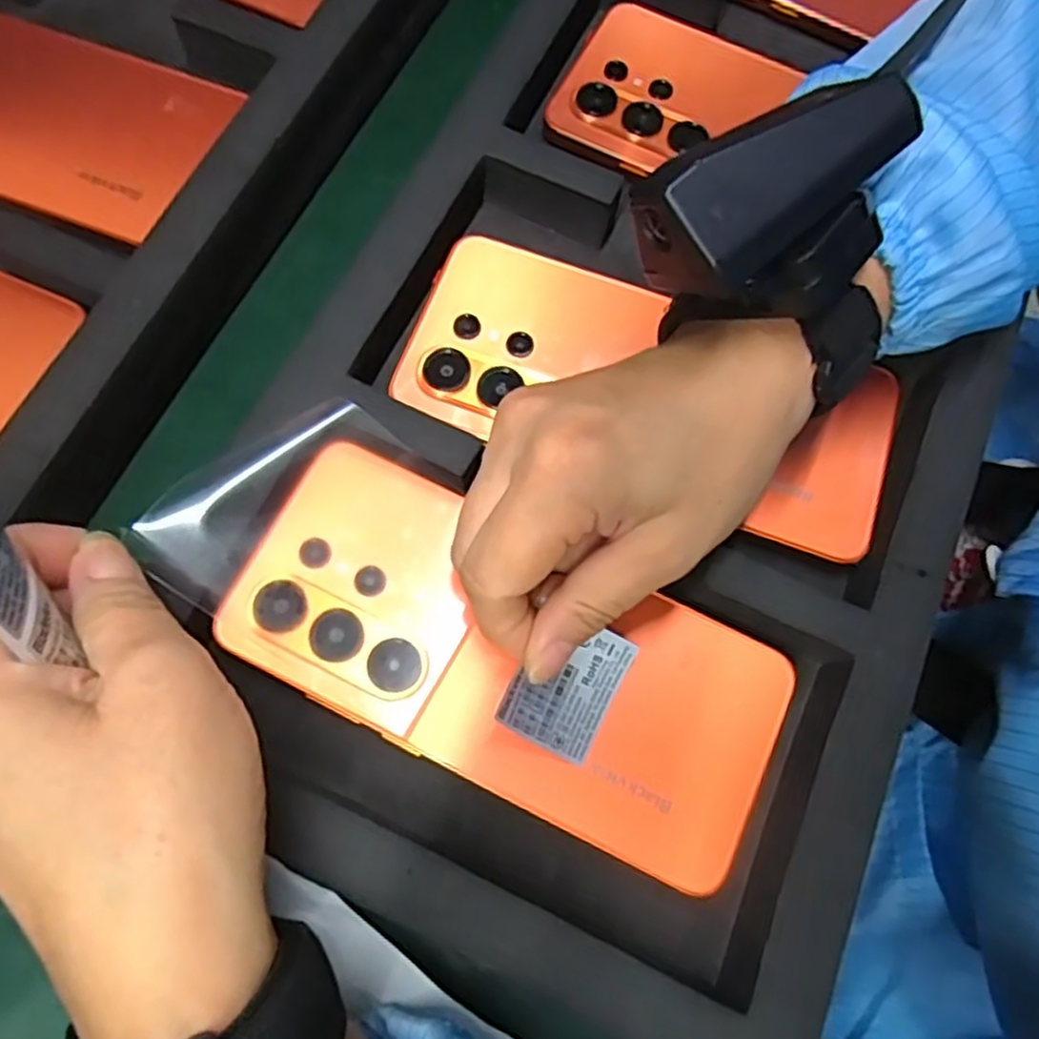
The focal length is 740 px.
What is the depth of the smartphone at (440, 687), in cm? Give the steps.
Edges: (260, 540), (758, 791)
Actual size across the line of sight ≈ 17.4 cm
Size in the image = √((758 - 260)² + (791 - 540)²) = 558 px
Distance from the camera = focal length · actual size / size in the image = 740 · 17.4 / 558 = 23.1 cm
